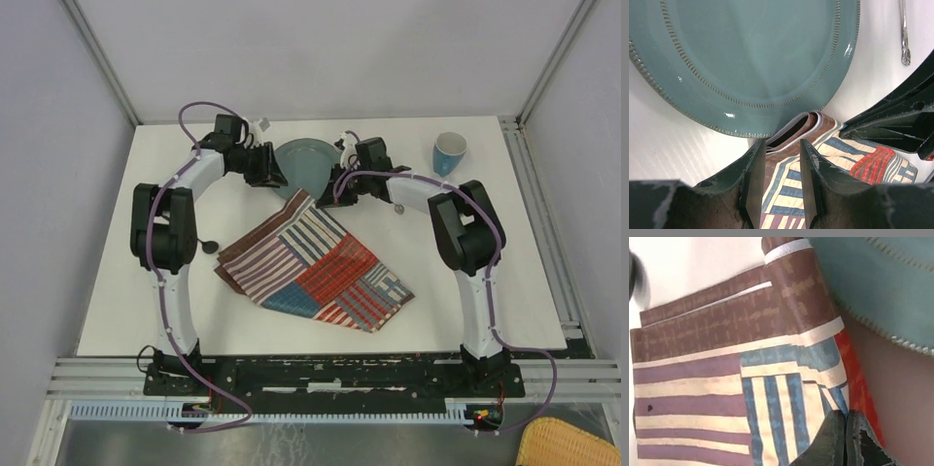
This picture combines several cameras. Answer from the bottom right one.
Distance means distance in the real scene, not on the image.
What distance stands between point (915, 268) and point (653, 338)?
0.267 metres

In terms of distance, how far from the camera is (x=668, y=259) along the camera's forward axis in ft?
1.085

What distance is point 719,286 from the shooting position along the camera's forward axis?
10.80 inches

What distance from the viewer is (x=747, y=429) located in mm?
268

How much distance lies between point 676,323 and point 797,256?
20.7 centimetres

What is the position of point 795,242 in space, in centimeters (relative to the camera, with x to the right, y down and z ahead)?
(0.5, -3.5, 14.1)

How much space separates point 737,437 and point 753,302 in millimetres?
91

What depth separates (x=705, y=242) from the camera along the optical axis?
0.936 feet

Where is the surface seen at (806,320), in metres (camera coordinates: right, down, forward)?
(0.009, -0.010, 0.138)

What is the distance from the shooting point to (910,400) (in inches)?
6.58

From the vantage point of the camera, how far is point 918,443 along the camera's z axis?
0.166 meters

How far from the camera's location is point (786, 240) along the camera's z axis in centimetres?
14.1

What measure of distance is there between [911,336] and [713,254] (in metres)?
0.171

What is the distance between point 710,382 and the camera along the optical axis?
297mm

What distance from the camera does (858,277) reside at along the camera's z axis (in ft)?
0.524

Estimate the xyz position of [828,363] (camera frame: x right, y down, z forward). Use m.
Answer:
(0.016, 0.004, 0.139)
